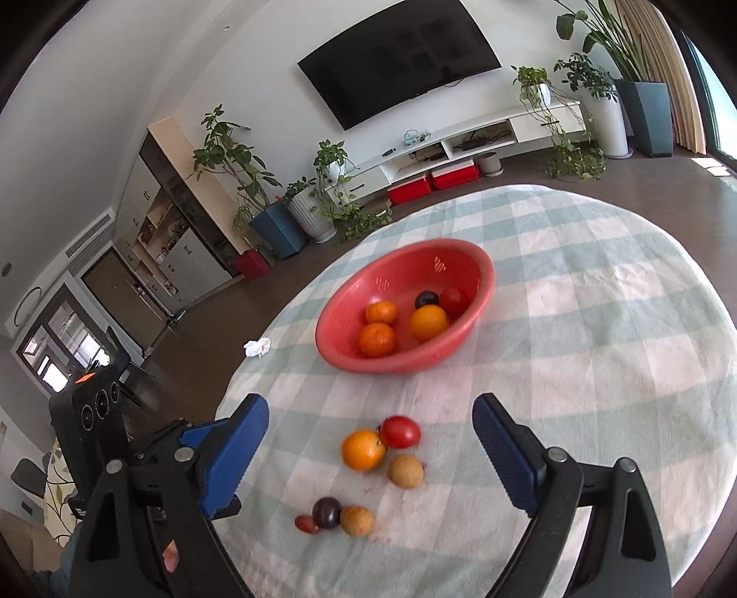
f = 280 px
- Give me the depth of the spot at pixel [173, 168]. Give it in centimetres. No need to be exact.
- 232 cm
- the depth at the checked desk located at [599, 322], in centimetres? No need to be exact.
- 19 cm
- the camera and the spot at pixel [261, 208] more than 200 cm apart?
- yes
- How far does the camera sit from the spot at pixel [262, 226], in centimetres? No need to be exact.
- 247 cm
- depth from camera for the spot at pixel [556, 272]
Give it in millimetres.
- 259 mm
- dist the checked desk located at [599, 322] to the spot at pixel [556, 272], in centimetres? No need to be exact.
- 9 cm
